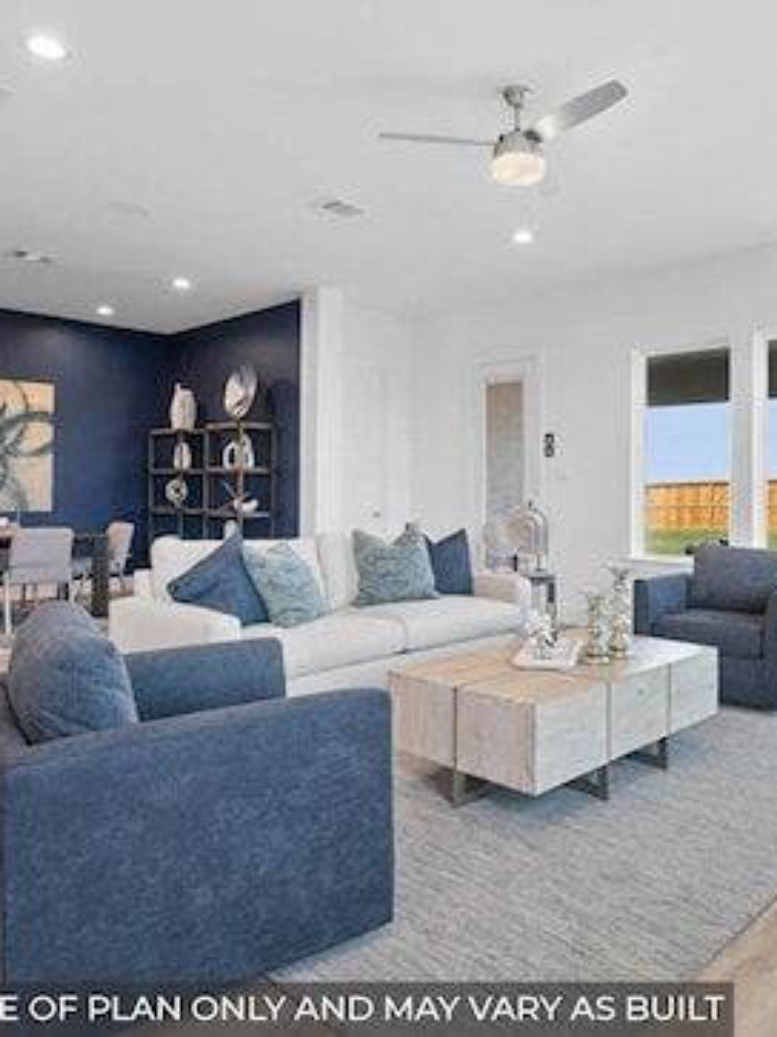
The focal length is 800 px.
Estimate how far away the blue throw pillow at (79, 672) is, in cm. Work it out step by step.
Endpoints: (59, 600), (59, 739)
Physical size: about 30.2 cm
Size in pixels = 739 - 600 = 139 px
Distance = focal length * physical size / size in pixels = 800 * 30.2 / 139 = 173.8 cm
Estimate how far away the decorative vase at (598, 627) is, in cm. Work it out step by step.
Endpoints: (597, 590), (596, 663)
Physical size: about 30.6 cm
Size in pixels = sqrt((597 - 596)^2 + (663 - 590)^2) = 73 px
Distance = focal length * physical size / size in pixels = 800 * 30.6 / 73 = 335.3 cm
